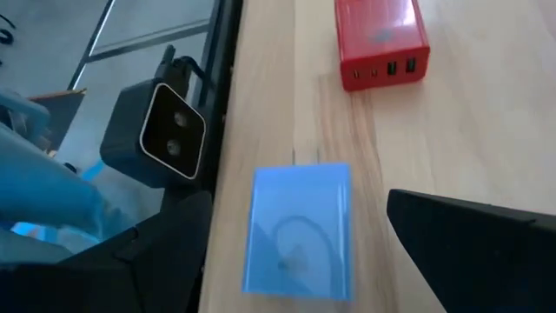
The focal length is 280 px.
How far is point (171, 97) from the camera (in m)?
0.15
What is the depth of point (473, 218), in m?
0.07
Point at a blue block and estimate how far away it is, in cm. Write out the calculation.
Position in the image: (302, 228)
Opposite edges: (249, 228), (351, 232)
Apparent span = √((351 - 249)² + (232 - 228)²) = 102 px
Physical span ≈ 4.4 cm
Distance = focal length · physical span / apparent span = 280 · 4.4 / 102 = 12.1 cm
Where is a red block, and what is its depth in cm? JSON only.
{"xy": [380, 39], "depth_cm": 14.9}
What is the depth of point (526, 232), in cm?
6.1
